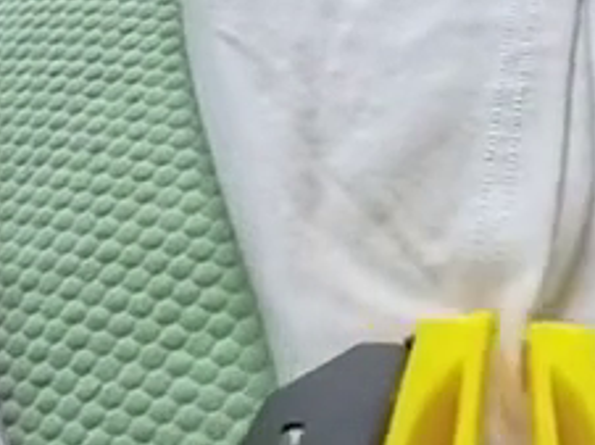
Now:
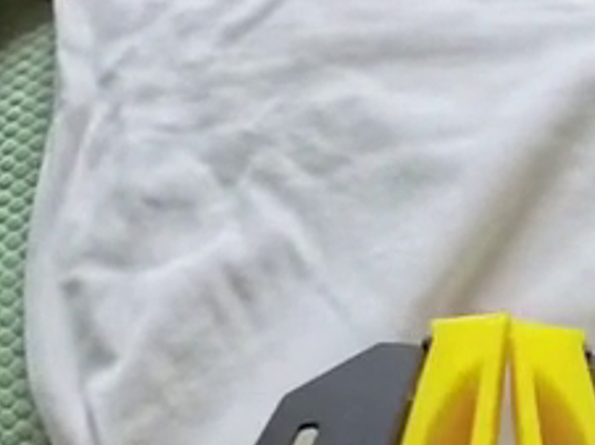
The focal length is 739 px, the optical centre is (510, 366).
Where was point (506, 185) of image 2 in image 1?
out of view
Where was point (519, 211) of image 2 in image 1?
out of view
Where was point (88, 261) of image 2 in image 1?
out of view
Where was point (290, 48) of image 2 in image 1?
out of view
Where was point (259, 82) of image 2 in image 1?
out of view
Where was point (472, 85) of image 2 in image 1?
out of view
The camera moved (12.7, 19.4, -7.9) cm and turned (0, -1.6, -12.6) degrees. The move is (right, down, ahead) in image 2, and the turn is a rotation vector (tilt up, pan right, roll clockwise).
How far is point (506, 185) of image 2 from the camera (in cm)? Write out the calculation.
Match in image 1: out of view, so can't triangulate
Depth by eye ≈ 23.0 cm
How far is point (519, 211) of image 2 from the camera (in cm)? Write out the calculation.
Match in image 1: out of view, so can't triangulate
Depth by eye ≈ 22.9 cm
